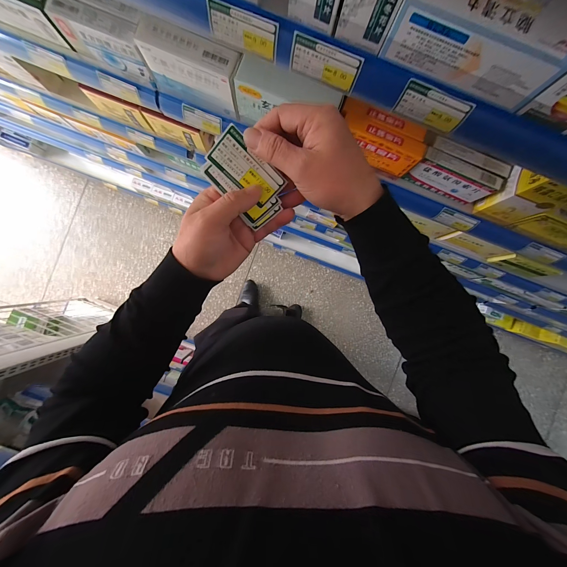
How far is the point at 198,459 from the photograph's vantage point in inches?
6.83

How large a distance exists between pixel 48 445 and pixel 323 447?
0.750ft

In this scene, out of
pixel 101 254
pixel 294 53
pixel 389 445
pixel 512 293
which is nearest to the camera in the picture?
pixel 389 445

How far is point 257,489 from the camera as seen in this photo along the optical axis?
16.2cm

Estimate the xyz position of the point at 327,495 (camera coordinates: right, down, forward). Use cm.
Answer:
(2.9, 13.7, 16.3)

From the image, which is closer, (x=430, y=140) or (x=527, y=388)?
(x=430, y=140)

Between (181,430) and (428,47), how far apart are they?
38.2cm

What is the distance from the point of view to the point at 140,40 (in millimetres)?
353

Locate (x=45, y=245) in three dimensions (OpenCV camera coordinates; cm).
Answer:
(-123.5, -19.6, 130.8)

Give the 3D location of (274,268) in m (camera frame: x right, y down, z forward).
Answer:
(-0.051, -0.081, 1.370)

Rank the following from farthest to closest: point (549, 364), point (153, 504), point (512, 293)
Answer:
1. point (549, 364)
2. point (512, 293)
3. point (153, 504)

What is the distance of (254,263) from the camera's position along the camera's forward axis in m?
1.364

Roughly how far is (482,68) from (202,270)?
0.316 m

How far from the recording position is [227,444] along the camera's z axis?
18.5 cm

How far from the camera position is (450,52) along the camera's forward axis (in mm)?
220

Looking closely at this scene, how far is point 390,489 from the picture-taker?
0.538ft

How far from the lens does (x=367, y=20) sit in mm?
222

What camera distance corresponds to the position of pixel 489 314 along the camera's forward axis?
3.940ft

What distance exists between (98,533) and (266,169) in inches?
11.38

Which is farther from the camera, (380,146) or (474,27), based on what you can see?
(380,146)

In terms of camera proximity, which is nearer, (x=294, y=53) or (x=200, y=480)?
(x=200, y=480)

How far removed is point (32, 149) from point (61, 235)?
1.305 ft

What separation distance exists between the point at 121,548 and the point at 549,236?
652 mm
